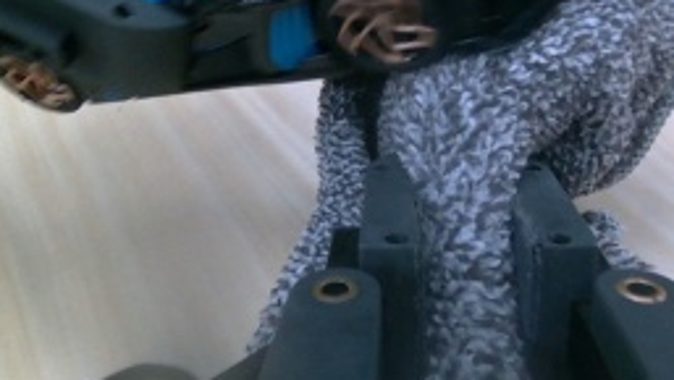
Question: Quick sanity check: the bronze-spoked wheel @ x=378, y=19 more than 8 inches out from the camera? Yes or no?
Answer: No

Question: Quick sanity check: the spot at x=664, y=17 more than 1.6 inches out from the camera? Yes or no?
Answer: Yes

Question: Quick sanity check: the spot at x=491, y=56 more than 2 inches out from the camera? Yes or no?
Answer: Yes

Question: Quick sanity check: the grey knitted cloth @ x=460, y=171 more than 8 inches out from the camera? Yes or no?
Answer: No

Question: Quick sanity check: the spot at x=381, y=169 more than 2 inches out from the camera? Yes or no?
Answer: Yes

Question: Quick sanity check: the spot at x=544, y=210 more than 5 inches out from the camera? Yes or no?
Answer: No

